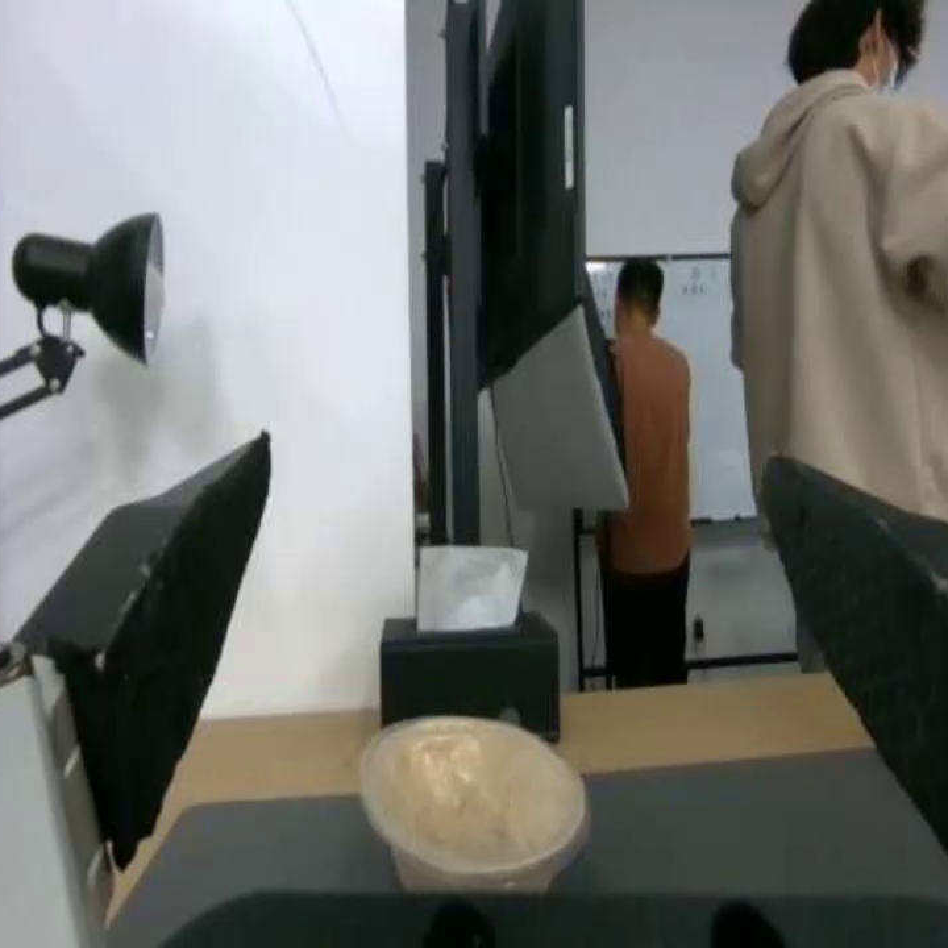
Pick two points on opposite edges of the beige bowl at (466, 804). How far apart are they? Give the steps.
Physical span ≈ 14.8 cm
Endpoints: (363, 803), (586, 806)
Span in the image = √((586 - 363)² + (806 - 803)²) = 223 px
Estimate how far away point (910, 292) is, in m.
1.148
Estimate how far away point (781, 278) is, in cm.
129.9
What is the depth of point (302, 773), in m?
0.674
